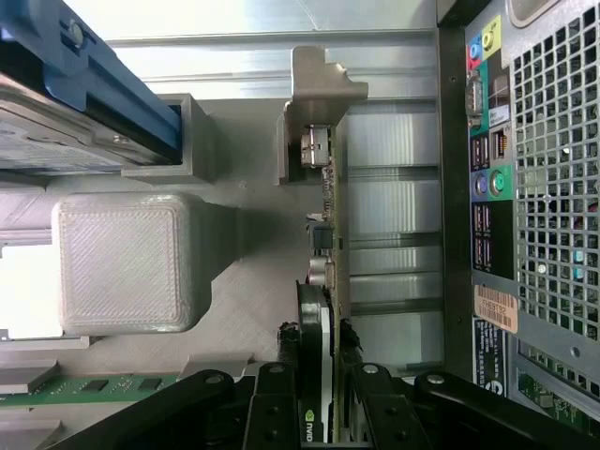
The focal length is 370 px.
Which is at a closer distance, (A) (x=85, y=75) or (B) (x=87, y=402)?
(A) (x=85, y=75)

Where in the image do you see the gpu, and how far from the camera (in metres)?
[330, 234], 0.145 metres

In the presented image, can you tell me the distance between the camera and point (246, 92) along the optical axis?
21.5 cm

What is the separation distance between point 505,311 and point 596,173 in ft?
0.258

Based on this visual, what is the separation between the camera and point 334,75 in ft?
0.310

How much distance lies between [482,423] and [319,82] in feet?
0.304

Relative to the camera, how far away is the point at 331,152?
136 millimetres

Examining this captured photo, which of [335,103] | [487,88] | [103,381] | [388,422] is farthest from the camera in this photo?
[103,381]

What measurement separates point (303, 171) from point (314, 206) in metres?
0.024

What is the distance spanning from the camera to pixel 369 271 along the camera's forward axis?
0.221 meters

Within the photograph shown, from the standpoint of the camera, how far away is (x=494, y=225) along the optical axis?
0.181m

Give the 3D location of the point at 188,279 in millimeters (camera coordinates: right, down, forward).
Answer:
(-22, 10, 72)

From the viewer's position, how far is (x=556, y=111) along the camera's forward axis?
138 mm

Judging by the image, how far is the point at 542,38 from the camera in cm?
14.3

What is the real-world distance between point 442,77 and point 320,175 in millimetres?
85

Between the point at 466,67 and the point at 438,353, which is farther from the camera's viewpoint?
the point at 438,353

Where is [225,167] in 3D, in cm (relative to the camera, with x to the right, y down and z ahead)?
(-4.2, -3.5, 21.0)

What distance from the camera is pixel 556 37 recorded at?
0.136 m
